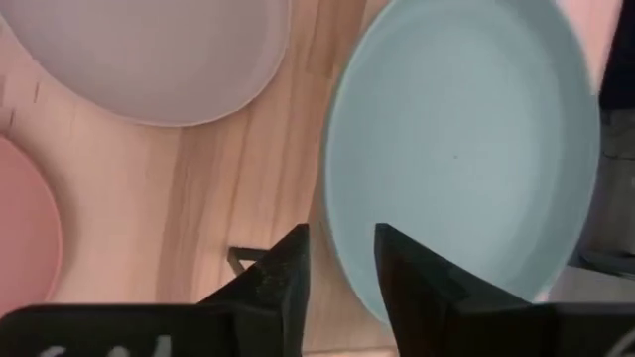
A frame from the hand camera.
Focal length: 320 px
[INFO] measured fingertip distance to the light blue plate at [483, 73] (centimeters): 13.2
